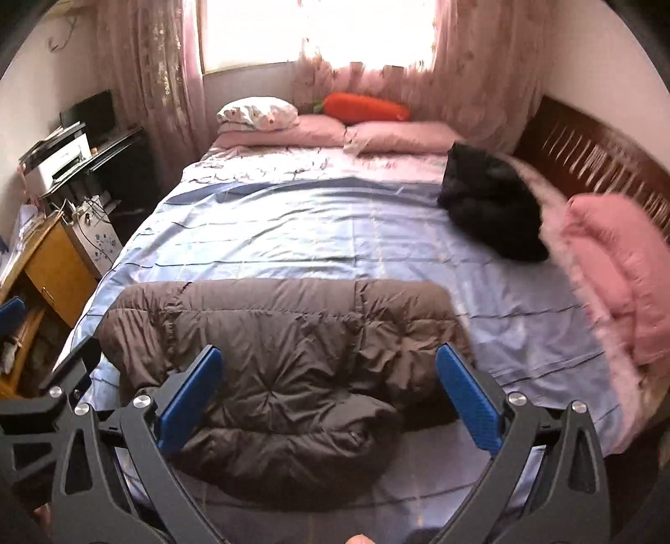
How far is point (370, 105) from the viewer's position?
1.258 metres

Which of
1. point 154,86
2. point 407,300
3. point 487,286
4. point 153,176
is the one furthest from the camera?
point 153,176

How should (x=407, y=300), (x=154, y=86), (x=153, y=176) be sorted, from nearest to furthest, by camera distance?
(x=407, y=300) → (x=154, y=86) → (x=153, y=176)

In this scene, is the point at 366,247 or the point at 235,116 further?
the point at 235,116

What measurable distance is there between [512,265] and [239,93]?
1.730 m

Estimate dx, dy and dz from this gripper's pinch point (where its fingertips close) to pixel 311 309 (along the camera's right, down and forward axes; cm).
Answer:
(-2.9, 1.6, 23.8)

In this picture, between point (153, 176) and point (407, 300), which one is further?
point (153, 176)

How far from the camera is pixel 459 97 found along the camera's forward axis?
1211 millimetres

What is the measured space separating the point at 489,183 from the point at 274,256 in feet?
2.049

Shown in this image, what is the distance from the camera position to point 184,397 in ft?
0.255

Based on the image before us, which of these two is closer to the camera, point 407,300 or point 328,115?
point 407,300

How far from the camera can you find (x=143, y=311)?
0.346m

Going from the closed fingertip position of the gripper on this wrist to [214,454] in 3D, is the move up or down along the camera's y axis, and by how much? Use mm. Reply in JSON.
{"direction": "down", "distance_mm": 185}

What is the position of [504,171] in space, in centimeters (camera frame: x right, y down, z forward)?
(51.1, -29.8, 58.9)

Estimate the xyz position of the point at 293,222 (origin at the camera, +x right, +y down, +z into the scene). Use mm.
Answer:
(-107, -146, 725)

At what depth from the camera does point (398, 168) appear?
1.022 m

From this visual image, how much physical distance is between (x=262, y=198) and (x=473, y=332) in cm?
73.4

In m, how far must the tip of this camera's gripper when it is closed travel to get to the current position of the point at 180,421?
0.083

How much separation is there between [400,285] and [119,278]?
0.727m

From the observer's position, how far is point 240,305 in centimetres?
36.2

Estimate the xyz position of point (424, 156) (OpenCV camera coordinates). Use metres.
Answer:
(0.480, -0.601, 1.166)

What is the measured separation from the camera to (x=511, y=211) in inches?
22.96

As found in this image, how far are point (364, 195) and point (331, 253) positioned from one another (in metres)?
0.318

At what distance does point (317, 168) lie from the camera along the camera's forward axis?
3.267 feet

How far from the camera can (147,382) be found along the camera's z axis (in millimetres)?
270

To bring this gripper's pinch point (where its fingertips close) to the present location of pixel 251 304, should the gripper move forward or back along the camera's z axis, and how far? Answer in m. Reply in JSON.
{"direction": "forward", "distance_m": 0.235}

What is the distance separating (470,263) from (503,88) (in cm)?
151.0
